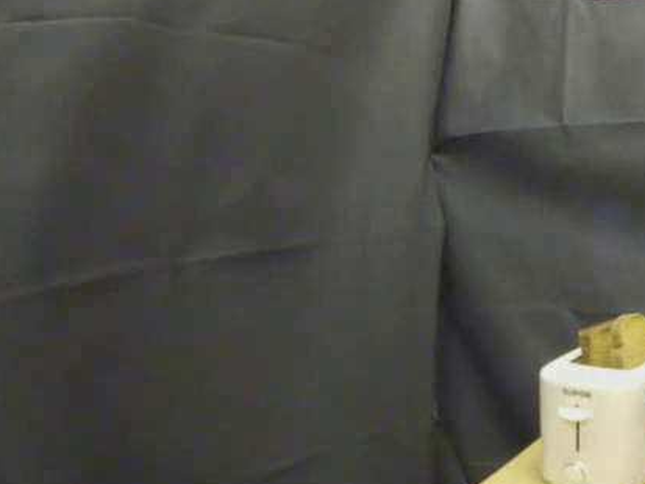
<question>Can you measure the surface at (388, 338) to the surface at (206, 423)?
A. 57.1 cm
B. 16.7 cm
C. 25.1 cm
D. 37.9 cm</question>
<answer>D.</answer>
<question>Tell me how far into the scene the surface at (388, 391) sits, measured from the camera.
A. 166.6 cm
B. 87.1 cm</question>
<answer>B.</answer>
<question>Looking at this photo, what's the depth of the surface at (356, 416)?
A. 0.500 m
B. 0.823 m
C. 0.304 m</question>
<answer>B.</answer>
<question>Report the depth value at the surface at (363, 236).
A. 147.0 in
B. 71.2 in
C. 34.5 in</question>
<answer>C.</answer>
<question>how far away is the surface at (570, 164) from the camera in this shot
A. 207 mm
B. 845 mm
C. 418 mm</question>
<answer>B.</answer>
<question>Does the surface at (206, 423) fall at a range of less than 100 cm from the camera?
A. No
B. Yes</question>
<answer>B.</answer>
